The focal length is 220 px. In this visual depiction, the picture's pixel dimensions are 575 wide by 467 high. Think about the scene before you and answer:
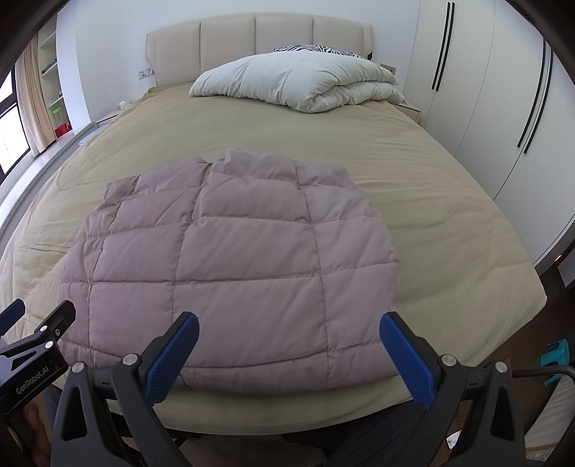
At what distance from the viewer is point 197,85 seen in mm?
946

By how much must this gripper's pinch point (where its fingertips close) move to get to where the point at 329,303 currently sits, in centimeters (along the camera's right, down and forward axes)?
(3.8, 1.7, 7.6)

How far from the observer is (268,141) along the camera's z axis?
1.889 feet

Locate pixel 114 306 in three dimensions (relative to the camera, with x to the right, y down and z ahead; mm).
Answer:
(-188, 62, 177)

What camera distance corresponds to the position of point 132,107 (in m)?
1.01

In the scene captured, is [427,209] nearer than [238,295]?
No

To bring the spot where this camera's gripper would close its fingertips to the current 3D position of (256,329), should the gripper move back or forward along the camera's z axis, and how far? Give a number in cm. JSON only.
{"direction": "forward", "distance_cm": 5.6}

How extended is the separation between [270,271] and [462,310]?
1.062 feet

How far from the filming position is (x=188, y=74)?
130.7 centimetres

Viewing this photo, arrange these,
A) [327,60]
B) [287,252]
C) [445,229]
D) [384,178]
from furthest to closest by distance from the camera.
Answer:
[327,60]
[384,178]
[445,229]
[287,252]

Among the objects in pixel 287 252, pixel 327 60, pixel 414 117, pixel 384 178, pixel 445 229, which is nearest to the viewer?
pixel 287 252

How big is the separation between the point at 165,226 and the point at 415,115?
2241 millimetres

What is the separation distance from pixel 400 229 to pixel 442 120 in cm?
184.2

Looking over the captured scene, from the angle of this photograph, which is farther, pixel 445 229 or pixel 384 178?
pixel 384 178

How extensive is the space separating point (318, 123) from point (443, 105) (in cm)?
158.3

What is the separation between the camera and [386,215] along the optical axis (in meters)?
0.40

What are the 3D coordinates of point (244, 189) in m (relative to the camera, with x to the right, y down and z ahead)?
(-0.055, -0.072, 0.262)

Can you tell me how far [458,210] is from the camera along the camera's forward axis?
1.436 ft

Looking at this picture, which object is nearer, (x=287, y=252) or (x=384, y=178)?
(x=287, y=252)

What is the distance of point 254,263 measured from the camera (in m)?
0.21

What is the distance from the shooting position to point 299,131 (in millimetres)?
635

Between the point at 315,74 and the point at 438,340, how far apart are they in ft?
2.95

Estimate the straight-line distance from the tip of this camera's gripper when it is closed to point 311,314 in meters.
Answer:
0.08

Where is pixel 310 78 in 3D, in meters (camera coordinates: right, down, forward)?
(0.080, -0.643, 0.657)

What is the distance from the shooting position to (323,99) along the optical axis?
72.3cm

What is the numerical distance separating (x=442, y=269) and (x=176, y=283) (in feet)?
1.32

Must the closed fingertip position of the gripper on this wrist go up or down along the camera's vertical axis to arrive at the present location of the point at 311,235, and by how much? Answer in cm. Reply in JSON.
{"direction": "up", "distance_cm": 5.0}
